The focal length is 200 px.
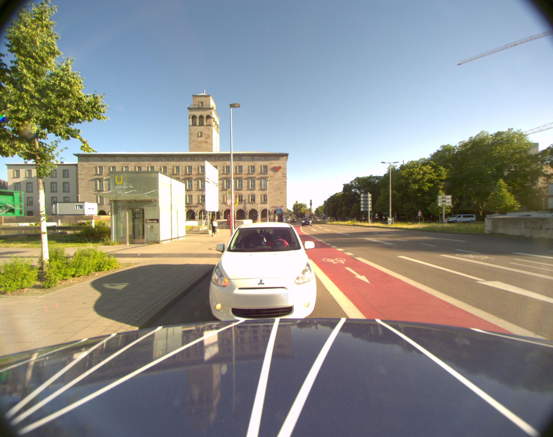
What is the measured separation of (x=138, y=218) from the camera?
11.6 meters

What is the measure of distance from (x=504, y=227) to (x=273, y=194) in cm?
4754

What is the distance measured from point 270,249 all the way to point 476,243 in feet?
40.6

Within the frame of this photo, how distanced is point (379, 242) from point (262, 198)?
150 ft

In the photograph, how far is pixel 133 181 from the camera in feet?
37.0

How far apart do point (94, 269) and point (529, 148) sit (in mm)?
103040

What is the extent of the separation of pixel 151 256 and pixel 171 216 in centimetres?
488

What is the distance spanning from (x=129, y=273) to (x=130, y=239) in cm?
724

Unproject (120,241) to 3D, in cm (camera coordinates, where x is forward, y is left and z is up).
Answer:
(1133, 903, -132)

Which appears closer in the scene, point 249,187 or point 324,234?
point 324,234

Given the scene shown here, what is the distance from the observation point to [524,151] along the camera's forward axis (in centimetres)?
5043

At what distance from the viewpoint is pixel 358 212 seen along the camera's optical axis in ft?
238

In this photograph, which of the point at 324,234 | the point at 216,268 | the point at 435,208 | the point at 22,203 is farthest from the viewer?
the point at 22,203

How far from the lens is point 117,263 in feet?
22.8

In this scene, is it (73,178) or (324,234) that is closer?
(324,234)

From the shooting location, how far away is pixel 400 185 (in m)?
55.4

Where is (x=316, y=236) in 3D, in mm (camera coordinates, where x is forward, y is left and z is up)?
(16341, -3330, -1545)

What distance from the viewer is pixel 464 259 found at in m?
6.87

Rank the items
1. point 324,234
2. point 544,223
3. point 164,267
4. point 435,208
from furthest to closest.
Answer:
1. point 435,208
2. point 324,234
3. point 544,223
4. point 164,267

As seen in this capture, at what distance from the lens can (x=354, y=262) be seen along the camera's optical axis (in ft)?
23.0

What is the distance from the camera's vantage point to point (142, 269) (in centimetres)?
629

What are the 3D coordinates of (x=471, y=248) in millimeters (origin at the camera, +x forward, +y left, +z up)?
(8846, -8888, -1390)

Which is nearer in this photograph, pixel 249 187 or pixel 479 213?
pixel 249 187
